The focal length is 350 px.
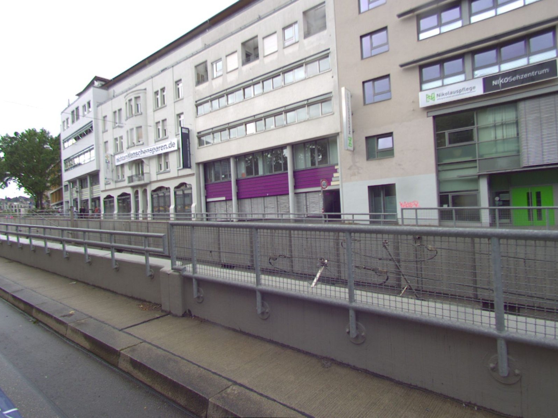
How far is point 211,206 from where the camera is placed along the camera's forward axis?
34291 mm

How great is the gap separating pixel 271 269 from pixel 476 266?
6983 millimetres

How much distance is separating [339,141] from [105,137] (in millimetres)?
34816

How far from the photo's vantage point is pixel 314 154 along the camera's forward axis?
106ft

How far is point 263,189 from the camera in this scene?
98.3 feet

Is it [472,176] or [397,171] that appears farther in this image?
[397,171]

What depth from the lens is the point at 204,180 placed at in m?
34.7

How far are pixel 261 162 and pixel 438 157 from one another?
1443cm

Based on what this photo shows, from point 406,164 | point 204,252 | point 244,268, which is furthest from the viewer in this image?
point 406,164

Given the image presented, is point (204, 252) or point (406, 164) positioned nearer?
point (204, 252)

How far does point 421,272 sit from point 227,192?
24.2m

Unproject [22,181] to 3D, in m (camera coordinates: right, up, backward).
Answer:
(-52.80, 5.44, -68.46)

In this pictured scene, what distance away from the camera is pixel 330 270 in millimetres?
12076

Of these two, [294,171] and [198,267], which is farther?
[294,171]

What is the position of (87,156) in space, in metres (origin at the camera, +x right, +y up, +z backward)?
(-27.94, 7.50, -49.04)

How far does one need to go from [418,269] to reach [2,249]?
12.0m

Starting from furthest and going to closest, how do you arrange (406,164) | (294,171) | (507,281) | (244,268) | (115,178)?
(115,178)
(294,171)
(406,164)
(244,268)
(507,281)

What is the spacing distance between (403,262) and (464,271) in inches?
62.6

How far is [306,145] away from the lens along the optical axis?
27.7 m

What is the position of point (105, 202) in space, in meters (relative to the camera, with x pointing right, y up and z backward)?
(-23.48, 0.82, -45.73)

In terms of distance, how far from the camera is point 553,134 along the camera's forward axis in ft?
59.7

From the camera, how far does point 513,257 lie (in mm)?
8959

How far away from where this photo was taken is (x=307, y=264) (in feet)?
41.5
